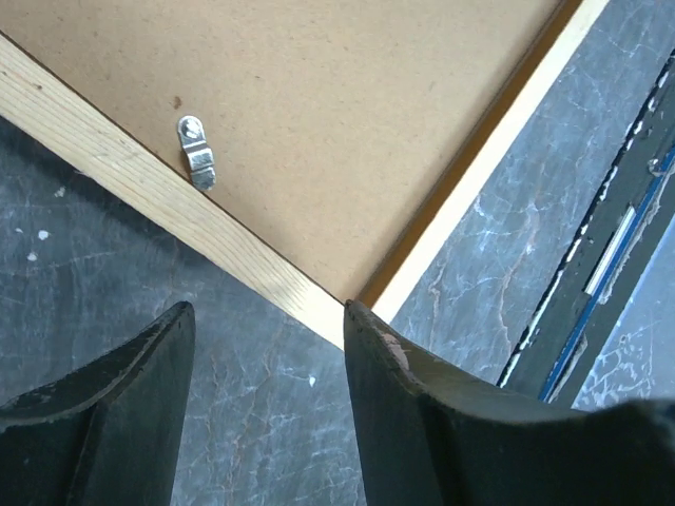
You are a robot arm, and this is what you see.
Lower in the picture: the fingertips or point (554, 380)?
In the picture, point (554, 380) appears lower than the fingertips.

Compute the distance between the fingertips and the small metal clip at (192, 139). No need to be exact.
Straight-line range from the fingertips to the small metal clip at (192, 139): 59 mm.

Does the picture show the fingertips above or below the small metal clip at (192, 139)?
The fingertips appear below the small metal clip at (192, 139) in the picture.

